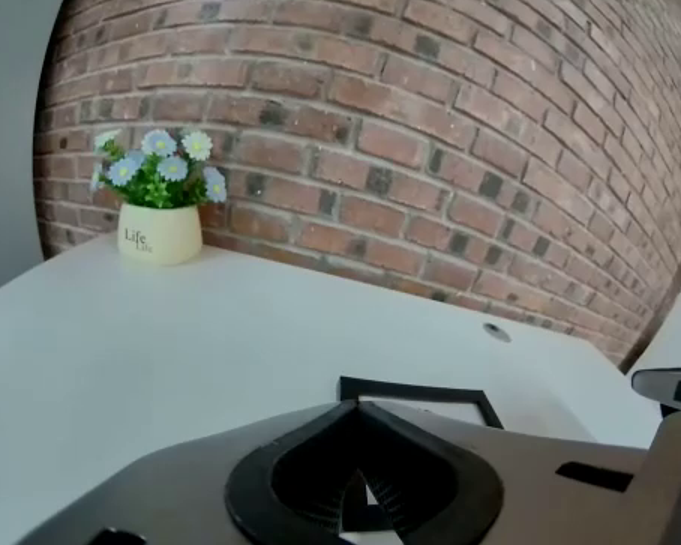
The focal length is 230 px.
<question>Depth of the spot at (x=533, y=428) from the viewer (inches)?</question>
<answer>6.6 inches</answer>
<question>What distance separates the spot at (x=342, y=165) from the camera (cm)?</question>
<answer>34.0 centimetres</answer>
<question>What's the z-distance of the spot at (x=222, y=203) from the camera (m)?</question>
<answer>0.362 metres</answer>
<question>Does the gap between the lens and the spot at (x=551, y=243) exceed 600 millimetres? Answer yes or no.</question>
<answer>no</answer>
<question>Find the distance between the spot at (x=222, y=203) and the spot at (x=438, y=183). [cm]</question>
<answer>36.2 centimetres</answer>
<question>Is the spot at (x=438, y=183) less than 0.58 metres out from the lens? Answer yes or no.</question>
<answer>yes</answer>
